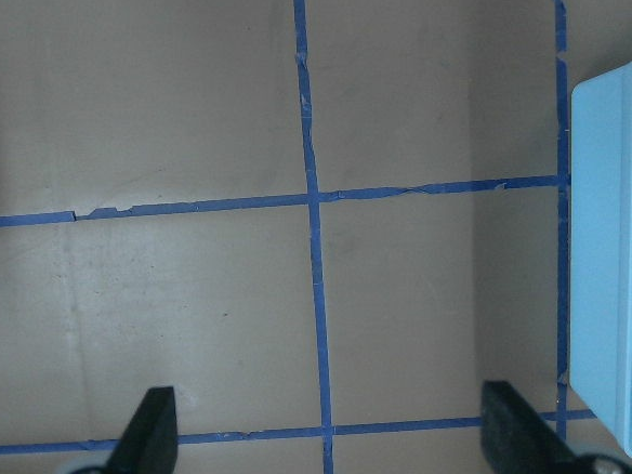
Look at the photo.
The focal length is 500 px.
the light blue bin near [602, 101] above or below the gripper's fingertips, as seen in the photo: above
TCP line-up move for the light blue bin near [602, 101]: right 253 mm / up 123 mm
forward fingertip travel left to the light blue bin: 281 mm
